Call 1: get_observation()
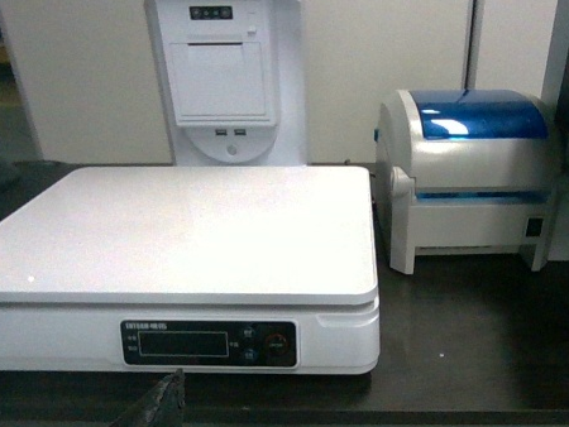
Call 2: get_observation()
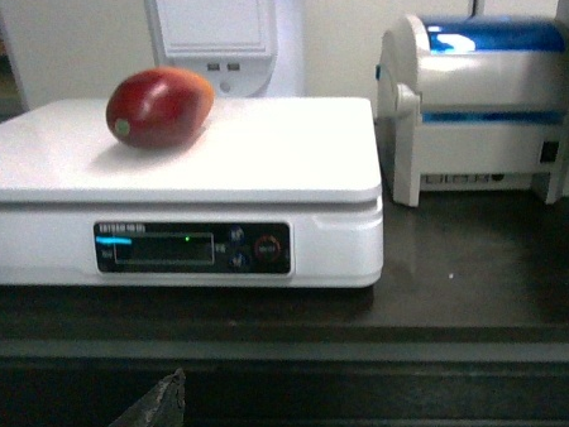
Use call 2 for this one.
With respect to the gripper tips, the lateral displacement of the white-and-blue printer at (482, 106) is 5 inches to the right.
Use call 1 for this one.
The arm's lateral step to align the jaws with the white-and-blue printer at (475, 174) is 5 inches to the right.
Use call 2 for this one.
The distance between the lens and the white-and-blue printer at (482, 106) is 18 inches.
